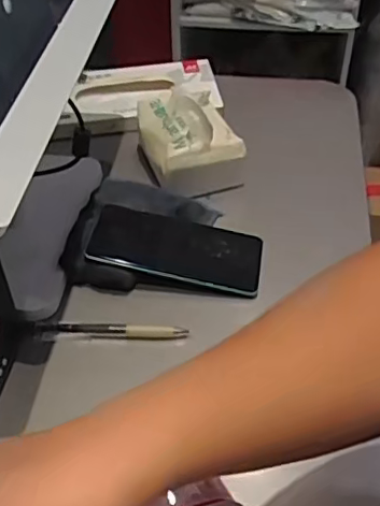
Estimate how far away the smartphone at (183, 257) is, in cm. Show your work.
Opposite edges: (91, 230), (260, 272)
True span across the view ≈ 16.5 cm
Span in pixels = √((260 - 91)² + (272 - 230)²) = 174 px
Focal length ≈ 620 px
Distance from the camera = focal length × true span / span in pixels = 620 × 16.5 / 174 = 58.8 cm
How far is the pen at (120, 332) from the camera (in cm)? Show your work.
Opposite edges: (32, 328), (188, 334)
True span across the view ≈ 13.6 cm
Span in pixels = √((188 - 32)² + (334 - 328)²) = 156 px
Distance from the camera = focal length × true span / span in pixels = 620 × 13.6 / 156 = 54.1 cm
